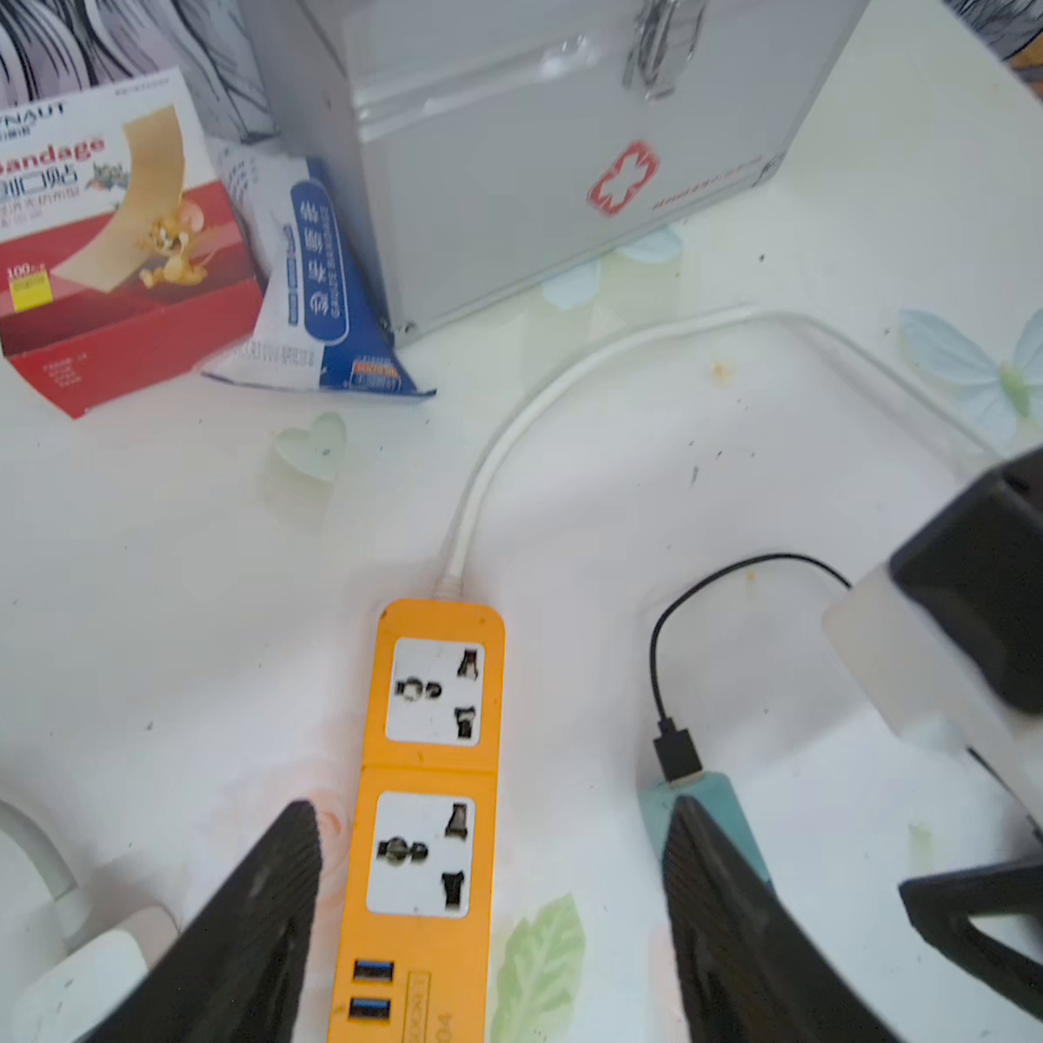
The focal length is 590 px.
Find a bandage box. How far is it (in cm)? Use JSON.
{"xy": [124, 291], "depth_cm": 24.7}
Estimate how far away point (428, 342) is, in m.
0.300
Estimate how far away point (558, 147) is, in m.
0.238
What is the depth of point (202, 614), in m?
0.249
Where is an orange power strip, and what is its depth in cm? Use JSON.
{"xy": [425, 816], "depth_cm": 20.3}
